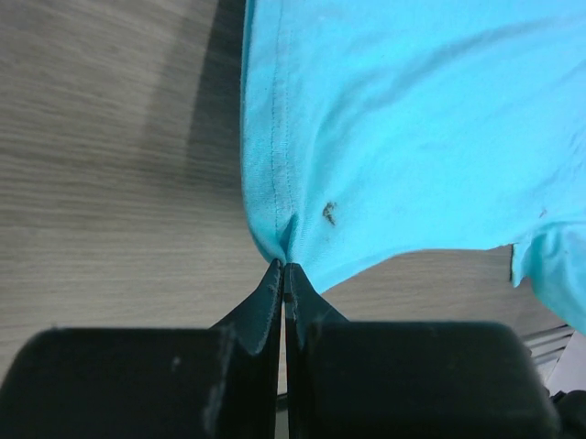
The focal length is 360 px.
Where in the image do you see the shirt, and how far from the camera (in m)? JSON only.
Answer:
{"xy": [384, 119], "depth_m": 0.245}

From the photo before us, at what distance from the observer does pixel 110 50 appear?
0.146 m

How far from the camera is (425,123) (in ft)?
0.882

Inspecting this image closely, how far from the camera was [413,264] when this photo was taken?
31.8cm

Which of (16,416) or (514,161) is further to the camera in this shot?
(514,161)

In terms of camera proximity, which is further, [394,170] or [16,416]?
[394,170]

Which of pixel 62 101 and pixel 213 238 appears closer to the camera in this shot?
pixel 62 101

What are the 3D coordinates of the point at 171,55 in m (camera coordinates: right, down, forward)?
(-0.054, -0.072, 0.158)

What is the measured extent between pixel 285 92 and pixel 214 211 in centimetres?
7.6

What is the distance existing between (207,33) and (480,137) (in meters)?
0.251

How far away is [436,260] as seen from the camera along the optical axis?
1.107ft

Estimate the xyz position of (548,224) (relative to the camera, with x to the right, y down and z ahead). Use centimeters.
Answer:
(30.6, 0.7, 42.6)

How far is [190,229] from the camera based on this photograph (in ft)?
0.634

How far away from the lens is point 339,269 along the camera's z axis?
10.41 inches

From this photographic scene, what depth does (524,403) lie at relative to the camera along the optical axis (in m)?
0.030

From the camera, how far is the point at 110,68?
148mm

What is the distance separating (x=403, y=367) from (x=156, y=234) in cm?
17.2

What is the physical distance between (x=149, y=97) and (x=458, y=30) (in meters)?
0.215
